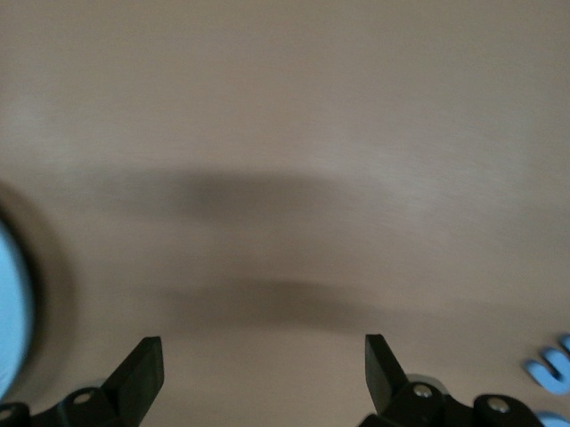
Estimate how much forward motion is left before the fingertips draw even with the blue plate near (16, 297).
8.7 centimetres.
Is the blue plate near (16, 297) found on the right side of the jaws from the camera's view?
No.
